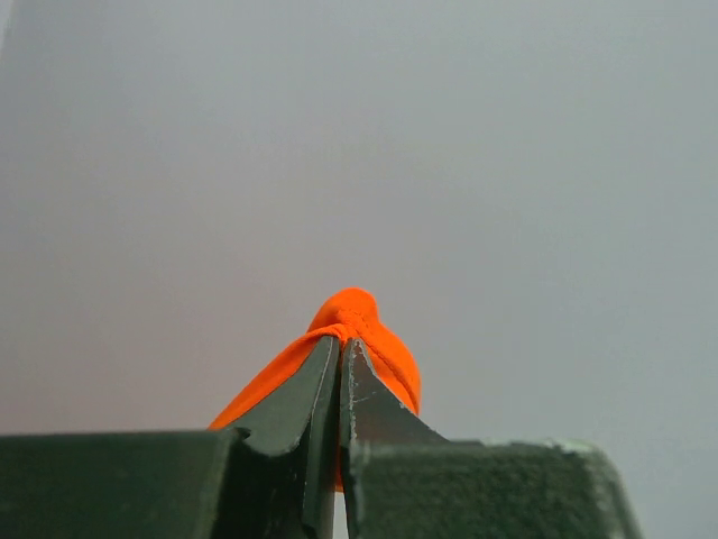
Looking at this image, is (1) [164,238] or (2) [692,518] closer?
(1) [164,238]

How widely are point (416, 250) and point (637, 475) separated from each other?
297mm

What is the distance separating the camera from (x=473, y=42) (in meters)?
0.358

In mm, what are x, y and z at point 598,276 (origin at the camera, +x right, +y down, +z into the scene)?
(202, 3, 379)

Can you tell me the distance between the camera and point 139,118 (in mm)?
371

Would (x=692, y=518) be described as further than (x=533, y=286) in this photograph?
Yes

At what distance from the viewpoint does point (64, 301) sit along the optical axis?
39.3 cm

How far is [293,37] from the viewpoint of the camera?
361 mm

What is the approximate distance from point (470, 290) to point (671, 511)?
0.290 meters

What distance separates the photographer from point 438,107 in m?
0.365

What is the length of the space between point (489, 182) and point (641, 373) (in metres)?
0.221

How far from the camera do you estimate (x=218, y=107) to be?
36.9cm

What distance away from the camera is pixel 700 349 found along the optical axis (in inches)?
15.20

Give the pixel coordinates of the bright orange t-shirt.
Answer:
(359, 327)

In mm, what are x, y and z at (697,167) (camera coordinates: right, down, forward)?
(280, -89, 365)

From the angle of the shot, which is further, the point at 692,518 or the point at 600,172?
the point at 692,518

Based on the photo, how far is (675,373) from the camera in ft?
1.279

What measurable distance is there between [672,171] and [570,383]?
0.202m
